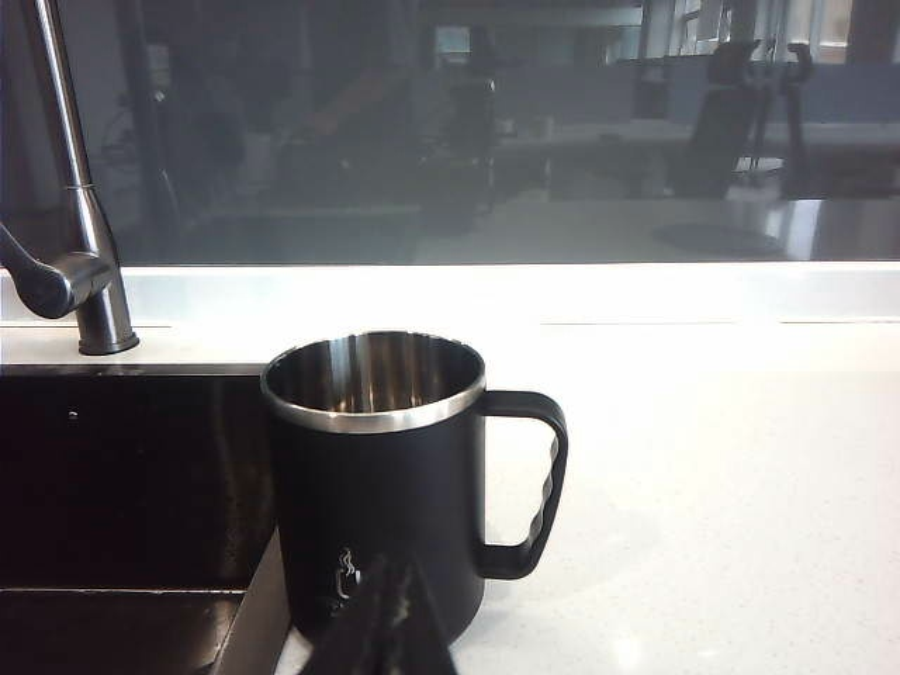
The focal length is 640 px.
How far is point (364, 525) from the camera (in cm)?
21.7
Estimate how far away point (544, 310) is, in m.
0.617
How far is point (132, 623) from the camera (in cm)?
28.9
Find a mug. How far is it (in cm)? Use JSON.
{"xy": [378, 478], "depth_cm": 21.1}
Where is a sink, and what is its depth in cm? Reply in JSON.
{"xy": [127, 478], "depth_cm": 40.8}
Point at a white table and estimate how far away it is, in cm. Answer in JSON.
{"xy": [703, 478], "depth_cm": 36.9}
